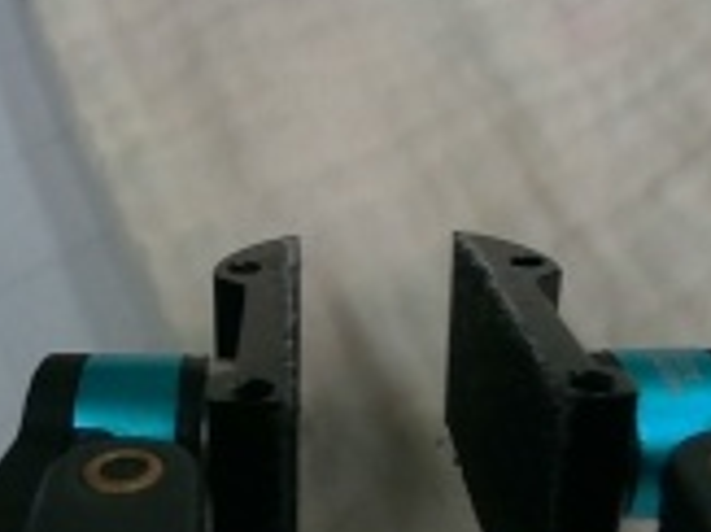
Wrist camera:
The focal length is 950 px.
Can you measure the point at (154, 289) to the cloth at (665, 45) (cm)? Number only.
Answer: 8.3
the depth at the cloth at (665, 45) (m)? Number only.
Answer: 0.144
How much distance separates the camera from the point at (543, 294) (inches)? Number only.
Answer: 3.4
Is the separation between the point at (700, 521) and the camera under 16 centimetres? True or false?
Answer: True.
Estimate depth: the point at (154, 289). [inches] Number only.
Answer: 5.1
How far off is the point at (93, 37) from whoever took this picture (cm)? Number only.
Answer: 15.2
